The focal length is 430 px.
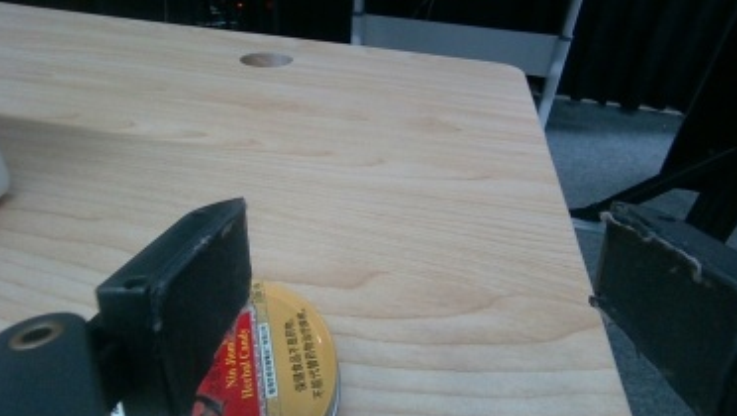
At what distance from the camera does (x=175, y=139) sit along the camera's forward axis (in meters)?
0.274

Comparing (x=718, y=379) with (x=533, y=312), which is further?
(x=533, y=312)

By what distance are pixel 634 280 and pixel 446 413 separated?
0.079 meters

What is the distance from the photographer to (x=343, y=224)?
211 millimetres

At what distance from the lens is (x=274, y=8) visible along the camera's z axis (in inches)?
73.34

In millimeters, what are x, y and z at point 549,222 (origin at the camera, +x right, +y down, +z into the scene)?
(95, 8, 224)

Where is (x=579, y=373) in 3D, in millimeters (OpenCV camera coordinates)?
(74, 58, 149)

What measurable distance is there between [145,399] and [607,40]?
7.748ft

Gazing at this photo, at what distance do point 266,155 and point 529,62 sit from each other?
1495mm

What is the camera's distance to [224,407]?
4.29 inches

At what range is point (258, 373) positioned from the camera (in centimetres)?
11.7

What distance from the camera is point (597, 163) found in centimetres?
163.0

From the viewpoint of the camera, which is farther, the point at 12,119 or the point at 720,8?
the point at 720,8

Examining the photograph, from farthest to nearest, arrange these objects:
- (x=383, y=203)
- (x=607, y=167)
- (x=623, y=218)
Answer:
(x=607, y=167) → (x=383, y=203) → (x=623, y=218)

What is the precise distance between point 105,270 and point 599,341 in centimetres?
19.7

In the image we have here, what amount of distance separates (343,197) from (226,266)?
0.488 feet

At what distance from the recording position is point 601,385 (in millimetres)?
146

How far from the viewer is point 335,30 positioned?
6.568 feet

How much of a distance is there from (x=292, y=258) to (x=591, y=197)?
4.824 feet

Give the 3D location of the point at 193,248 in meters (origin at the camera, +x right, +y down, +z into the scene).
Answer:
(-0.029, 0.007, 0.072)

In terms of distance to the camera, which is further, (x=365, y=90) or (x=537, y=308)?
(x=365, y=90)

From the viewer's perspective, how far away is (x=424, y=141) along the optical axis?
0.292 metres

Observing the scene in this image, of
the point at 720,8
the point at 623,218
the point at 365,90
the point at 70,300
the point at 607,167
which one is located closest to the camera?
the point at 623,218
